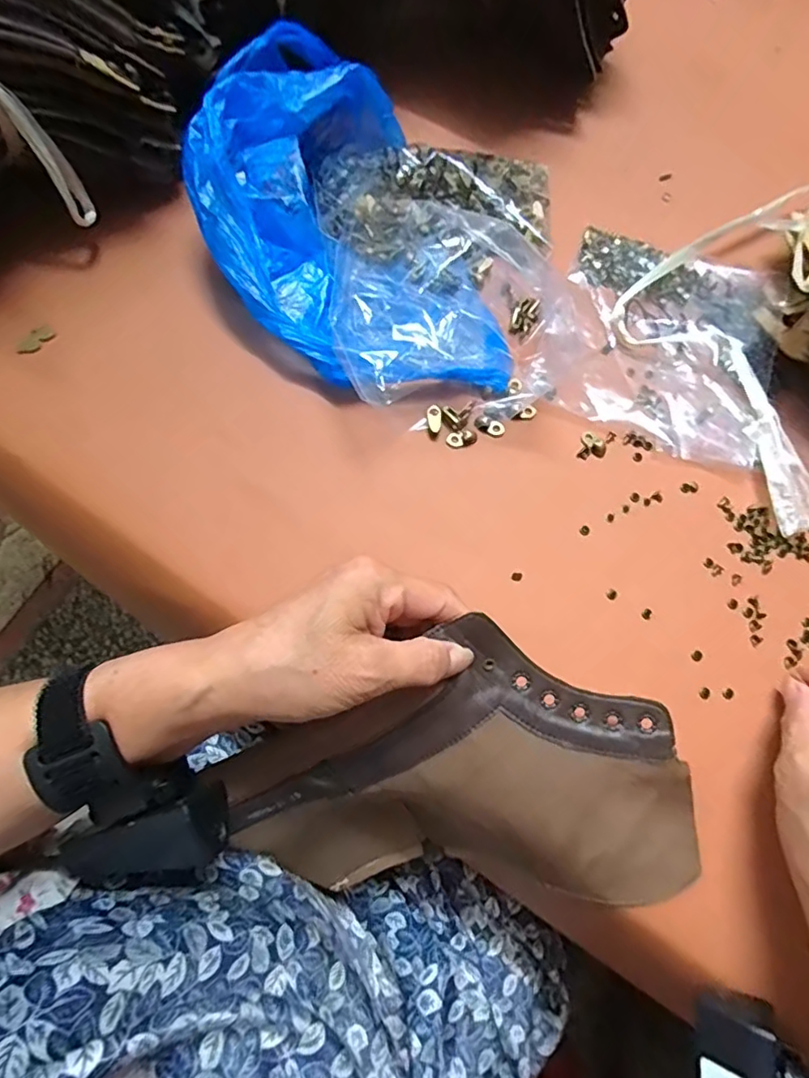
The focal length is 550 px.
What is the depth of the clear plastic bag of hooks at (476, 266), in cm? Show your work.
Endpoints: (330, 320), (599, 320)
Actual span ≈ 17.5 cm
Span in pixels = 599 − 330 = 269 px
Distance from the camera = focal length × actual span / span in pixels = 550 × 17.5 / 269 = 35.8 cm
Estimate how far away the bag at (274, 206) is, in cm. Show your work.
Endpoints: (278, 22), (347, 386)
Actual span ≈ 23.1 cm
Span in pixels = √((347 − 278)² + (386 − 22)²) = 370 px
Distance from the camera = focal length × actual span / span in pixels = 550 × 23.1 / 370 = 34.3 cm
